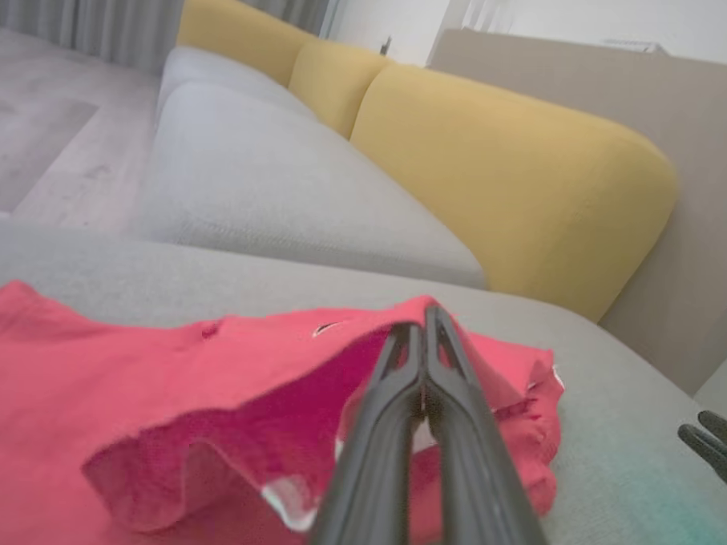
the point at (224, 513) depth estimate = 15.6 centimetres
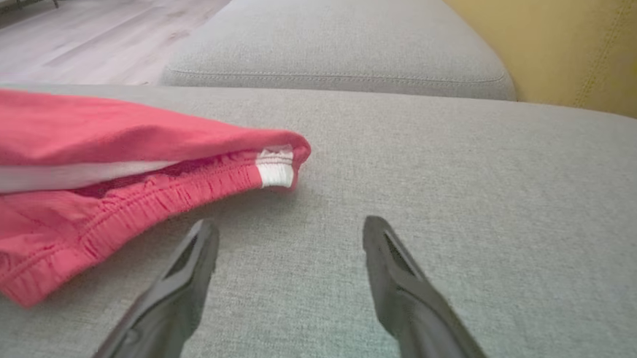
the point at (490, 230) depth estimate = 20.6 centimetres
